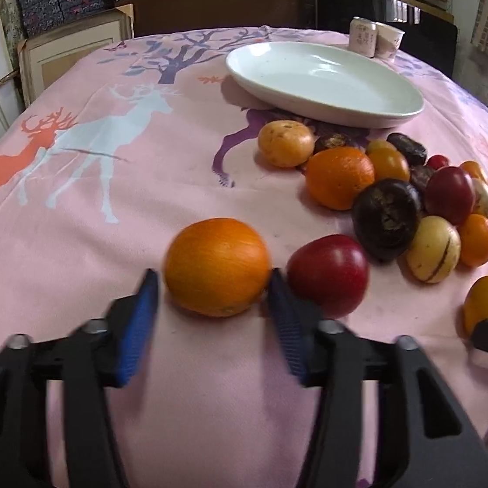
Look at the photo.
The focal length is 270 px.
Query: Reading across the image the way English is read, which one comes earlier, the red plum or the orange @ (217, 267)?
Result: the orange
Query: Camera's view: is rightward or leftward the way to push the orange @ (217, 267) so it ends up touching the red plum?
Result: rightward
